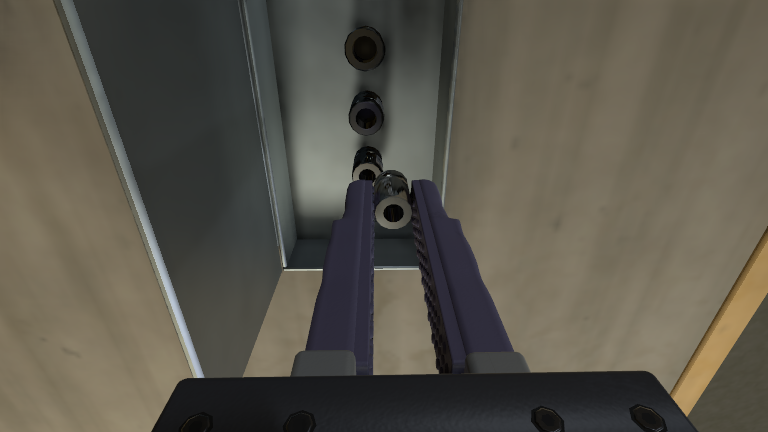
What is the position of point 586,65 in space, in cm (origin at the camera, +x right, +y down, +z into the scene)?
(11.8, -8.8, 21.1)

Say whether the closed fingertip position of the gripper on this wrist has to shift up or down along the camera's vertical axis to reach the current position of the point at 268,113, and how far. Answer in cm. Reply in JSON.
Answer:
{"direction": "up", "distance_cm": 4.5}

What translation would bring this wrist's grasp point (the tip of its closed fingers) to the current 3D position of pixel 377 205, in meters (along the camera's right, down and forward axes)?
(-0.006, 0.005, -0.018)

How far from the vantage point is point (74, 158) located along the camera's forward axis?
232 mm

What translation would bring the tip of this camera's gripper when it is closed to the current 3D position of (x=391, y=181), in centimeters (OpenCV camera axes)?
(0.0, -0.6, -0.7)

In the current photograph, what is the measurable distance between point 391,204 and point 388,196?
17 mm

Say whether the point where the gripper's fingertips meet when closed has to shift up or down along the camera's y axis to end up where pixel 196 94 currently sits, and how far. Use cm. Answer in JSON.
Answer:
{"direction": "up", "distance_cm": 3.2}

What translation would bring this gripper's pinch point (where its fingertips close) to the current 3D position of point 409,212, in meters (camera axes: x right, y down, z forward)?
(0.007, 0.008, -0.017)

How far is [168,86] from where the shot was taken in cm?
10.5

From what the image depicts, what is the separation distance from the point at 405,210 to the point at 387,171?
29mm

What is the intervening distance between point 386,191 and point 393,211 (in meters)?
0.013

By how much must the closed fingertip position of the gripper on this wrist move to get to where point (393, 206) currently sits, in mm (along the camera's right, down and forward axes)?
(1, 5, -3)

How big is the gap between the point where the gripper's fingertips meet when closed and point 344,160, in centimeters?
7.6

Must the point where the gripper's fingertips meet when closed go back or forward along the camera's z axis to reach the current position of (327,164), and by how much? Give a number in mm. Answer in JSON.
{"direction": "forward", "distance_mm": 66}

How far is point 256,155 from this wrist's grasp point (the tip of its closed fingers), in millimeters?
72

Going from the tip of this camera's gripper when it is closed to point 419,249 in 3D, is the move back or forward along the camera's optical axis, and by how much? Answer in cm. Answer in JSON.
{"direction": "back", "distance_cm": 3.4}

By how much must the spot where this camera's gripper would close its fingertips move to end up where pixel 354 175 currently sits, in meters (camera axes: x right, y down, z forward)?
(-0.020, -0.014, 0.037)

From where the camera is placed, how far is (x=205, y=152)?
5.03 inches

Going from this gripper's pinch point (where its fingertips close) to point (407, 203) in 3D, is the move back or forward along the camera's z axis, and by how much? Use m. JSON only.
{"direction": "back", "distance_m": 0.019}

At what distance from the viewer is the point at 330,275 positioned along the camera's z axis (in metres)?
0.102
